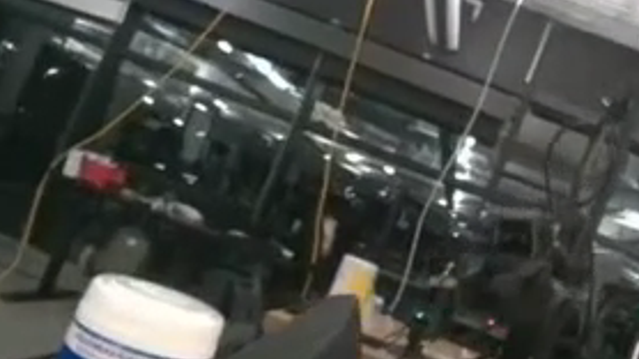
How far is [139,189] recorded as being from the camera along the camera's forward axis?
16.403 feet

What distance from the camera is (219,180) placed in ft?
16.277

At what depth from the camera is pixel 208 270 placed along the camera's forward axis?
500.1 centimetres

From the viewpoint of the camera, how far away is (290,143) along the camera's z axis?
195.07 inches

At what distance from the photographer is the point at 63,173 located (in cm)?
466.7

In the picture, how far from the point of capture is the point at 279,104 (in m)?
5.005

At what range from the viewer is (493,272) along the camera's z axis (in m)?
0.725

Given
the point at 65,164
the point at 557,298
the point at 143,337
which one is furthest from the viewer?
the point at 65,164

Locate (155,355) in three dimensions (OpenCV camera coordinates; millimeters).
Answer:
(-115, 128, 571)

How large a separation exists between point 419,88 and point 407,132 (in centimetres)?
30.4

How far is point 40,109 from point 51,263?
0.992 meters

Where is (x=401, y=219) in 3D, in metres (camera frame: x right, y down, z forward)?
(0.532, 0.259, 4.775)

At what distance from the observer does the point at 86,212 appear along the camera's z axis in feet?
16.512

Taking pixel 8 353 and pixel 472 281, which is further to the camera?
pixel 8 353

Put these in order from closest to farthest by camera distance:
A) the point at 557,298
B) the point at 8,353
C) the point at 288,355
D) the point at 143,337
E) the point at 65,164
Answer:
the point at 288,355, the point at 143,337, the point at 557,298, the point at 8,353, the point at 65,164

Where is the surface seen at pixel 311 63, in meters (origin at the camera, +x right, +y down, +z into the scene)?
(-0.032, -0.760, 5.024)

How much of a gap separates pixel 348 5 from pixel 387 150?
1.014 metres

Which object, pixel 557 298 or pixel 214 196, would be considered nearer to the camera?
pixel 557 298

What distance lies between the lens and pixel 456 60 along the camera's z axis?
16.129 ft

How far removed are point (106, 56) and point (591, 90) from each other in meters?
3.186

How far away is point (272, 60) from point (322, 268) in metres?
1.398

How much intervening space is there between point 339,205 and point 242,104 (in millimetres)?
913

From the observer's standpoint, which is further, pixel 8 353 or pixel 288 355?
pixel 8 353
